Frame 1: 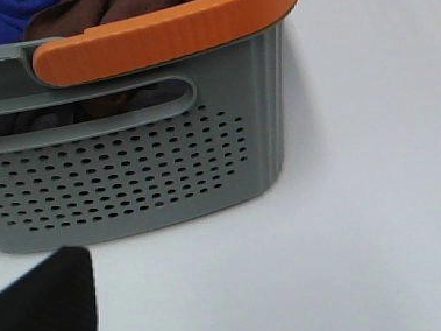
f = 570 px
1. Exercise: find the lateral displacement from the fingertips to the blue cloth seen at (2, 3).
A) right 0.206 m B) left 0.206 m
B
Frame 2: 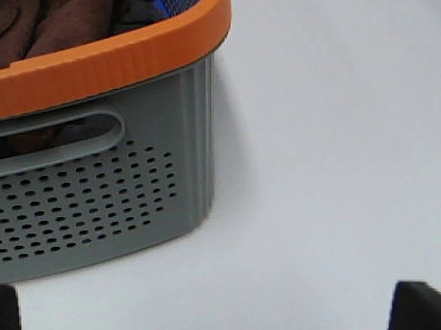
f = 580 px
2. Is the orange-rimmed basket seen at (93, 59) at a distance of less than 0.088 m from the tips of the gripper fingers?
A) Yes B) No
B
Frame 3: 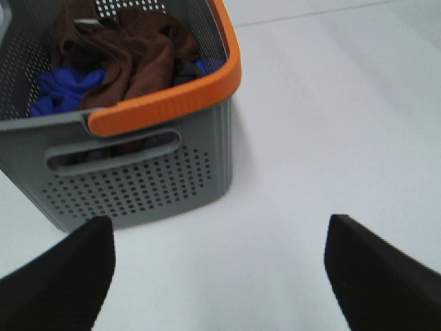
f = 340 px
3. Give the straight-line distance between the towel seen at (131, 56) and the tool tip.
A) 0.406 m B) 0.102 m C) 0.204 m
A
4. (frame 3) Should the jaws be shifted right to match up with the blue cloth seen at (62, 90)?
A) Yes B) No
B
